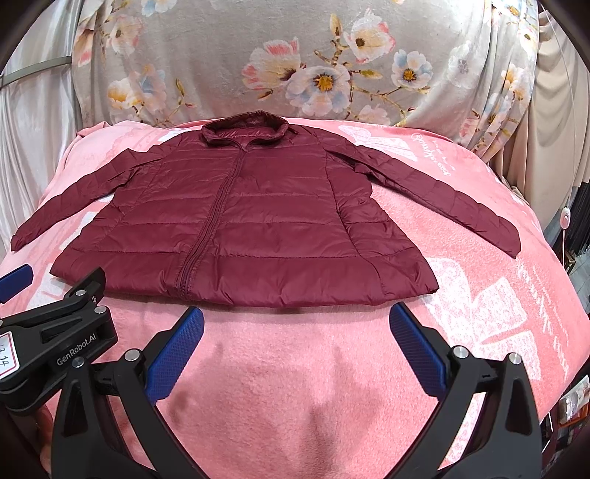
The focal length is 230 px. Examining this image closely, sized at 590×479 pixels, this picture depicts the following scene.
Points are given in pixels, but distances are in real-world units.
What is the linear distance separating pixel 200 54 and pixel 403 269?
751mm

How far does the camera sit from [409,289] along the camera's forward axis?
21.5cm

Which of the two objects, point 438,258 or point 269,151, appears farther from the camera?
point 269,151

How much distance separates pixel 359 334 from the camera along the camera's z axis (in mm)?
201

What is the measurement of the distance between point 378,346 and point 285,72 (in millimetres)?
718

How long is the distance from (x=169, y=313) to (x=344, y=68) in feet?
2.505

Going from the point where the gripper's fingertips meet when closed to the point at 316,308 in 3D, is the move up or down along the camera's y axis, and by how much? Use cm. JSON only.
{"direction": "down", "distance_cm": 3.3}

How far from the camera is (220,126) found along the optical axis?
554mm

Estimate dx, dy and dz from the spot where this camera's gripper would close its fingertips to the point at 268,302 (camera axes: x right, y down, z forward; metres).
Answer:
(-0.024, 0.020, 0.067)

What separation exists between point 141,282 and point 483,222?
0.570 meters

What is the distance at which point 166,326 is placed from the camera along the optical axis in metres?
0.190

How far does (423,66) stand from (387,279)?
76.7 centimetres

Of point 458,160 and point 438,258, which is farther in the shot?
point 458,160

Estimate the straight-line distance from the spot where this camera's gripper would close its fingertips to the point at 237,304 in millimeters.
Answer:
88

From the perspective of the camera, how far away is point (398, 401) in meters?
0.147

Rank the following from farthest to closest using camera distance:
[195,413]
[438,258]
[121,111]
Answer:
[121,111] > [438,258] > [195,413]

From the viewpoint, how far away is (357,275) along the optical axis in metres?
0.219

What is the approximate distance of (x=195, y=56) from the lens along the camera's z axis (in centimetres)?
46.9

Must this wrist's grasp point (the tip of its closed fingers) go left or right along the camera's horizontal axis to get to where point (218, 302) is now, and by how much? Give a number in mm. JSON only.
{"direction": "left", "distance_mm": 71}

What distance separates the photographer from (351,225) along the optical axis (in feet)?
0.979

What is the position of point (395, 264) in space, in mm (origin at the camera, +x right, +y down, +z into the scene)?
(118, 29, 246)

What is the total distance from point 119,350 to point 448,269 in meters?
0.414

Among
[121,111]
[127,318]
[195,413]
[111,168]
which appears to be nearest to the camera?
[195,413]

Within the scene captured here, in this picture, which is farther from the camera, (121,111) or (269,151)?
(121,111)

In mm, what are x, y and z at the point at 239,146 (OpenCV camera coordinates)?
(-136, -229, 515)

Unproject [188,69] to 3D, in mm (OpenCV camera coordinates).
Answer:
(-330, -529, 503)

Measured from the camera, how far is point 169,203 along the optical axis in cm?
31.3
